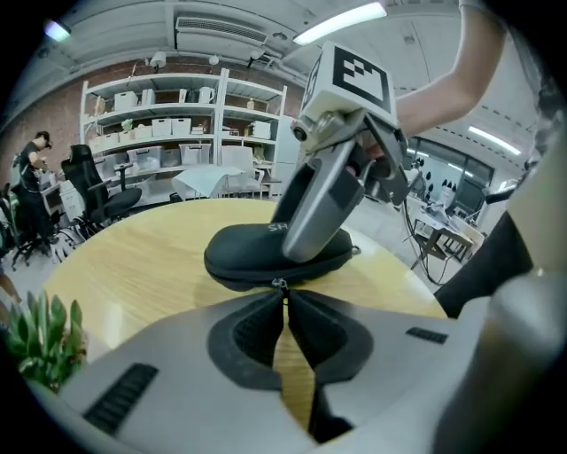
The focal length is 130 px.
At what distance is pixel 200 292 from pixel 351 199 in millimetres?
159

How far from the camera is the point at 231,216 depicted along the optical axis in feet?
0.83

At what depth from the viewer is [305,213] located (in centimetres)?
9.3

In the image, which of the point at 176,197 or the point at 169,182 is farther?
the point at 169,182

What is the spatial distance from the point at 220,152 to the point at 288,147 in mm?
1214

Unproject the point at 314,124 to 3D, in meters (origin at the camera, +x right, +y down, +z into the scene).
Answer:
(0.029, -0.100, 0.113)

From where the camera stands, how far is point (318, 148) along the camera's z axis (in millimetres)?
118

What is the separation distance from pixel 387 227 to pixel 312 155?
6.946 ft

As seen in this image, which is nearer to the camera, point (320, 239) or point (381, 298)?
point (320, 239)

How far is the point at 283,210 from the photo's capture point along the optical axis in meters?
0.17

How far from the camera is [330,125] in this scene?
9.3cm

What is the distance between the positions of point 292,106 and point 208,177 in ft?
9.30

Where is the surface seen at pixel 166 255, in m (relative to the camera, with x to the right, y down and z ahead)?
(-0.156, 0.040, 0.139)

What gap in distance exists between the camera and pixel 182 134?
4.143ft

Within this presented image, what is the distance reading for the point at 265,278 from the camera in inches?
4.31

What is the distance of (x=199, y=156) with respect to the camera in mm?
1528

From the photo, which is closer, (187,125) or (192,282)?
(192,282)
